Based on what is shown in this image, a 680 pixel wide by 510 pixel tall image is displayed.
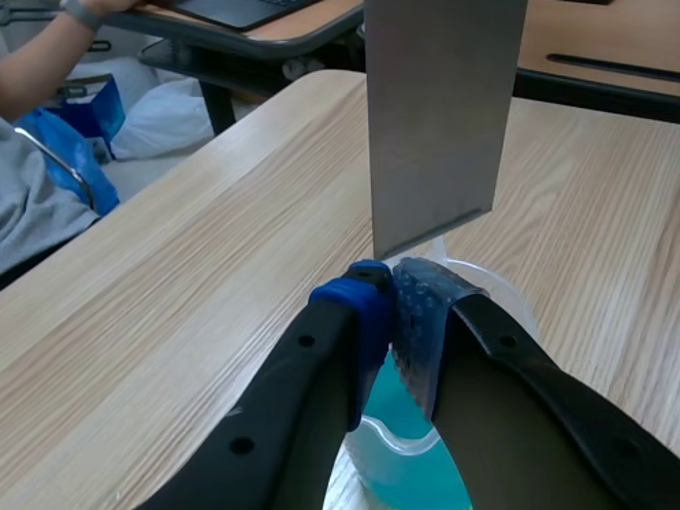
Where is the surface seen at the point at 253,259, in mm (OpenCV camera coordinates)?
(-63, 3, 395)

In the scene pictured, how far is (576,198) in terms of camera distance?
403mm

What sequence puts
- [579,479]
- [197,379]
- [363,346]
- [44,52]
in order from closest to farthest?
1. [579,479]
2. [363,346]
3. [197,379]
4. [44,52]

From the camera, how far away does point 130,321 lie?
1.185ft

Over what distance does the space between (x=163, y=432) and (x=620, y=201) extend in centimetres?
34.9

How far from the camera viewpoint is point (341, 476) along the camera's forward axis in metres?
0.264

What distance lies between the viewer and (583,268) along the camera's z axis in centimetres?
34.9

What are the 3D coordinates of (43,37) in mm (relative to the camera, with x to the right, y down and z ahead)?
(-463, -340, 843)

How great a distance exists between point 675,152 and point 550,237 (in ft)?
0.512

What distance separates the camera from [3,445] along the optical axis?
11.80 inches

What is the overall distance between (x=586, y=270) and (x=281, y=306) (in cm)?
20.1

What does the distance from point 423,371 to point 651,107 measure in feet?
1.644

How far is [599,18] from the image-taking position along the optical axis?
2.119 feet

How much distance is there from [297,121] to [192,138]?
149.0 centimetres

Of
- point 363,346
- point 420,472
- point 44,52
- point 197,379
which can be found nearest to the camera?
point 363,346

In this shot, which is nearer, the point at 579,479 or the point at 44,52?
the point at 579,479

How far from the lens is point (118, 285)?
15.37 inches

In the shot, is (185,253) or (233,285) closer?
(233,285)

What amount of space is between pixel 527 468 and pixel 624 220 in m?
0.352

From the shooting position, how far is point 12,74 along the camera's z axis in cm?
82.4

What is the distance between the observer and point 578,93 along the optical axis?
1.739 feet

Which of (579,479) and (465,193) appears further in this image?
(465,193)

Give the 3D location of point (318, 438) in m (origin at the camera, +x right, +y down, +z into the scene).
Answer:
(-0.003, 0.028, 0.083)
